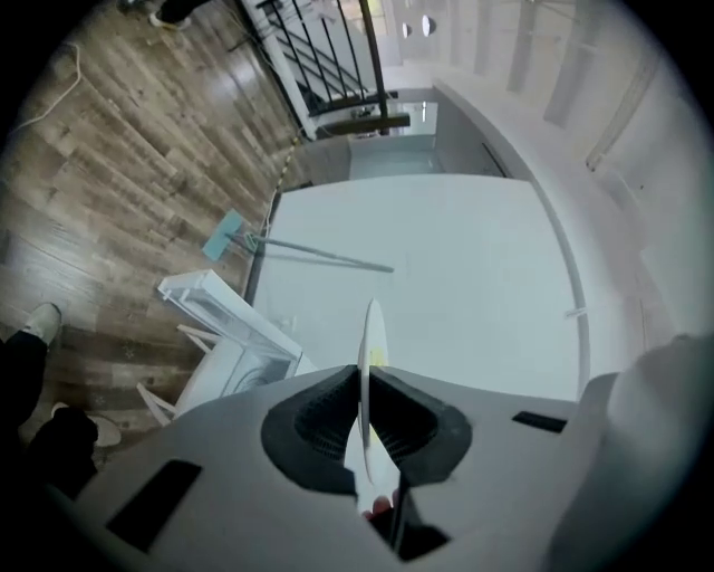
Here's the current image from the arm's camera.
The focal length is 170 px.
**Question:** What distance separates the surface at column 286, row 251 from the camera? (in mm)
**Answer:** Approx. 1049mm

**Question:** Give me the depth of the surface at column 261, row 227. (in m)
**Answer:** Approx. 1.152m

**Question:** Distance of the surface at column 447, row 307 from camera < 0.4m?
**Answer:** No

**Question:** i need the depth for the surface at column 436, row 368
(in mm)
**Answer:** Approx. 703mm

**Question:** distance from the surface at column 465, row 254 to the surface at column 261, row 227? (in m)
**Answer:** Approx. 1.392m

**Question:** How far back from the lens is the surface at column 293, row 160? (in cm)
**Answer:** Approx. 149.7cm

